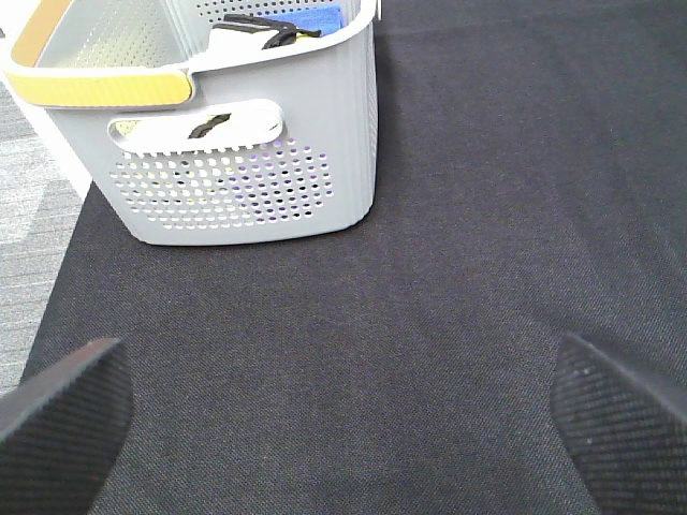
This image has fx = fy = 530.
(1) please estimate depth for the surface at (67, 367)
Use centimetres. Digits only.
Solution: 9.7
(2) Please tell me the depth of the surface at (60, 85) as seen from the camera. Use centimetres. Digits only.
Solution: 30.0
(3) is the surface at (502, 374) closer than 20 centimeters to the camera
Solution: no
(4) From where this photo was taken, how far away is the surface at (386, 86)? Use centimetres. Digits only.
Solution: 53.7
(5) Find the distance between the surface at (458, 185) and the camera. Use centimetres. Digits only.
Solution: 44.1
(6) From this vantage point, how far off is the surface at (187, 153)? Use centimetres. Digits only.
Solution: 34.9
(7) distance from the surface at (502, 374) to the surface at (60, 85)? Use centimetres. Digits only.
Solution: 31.2
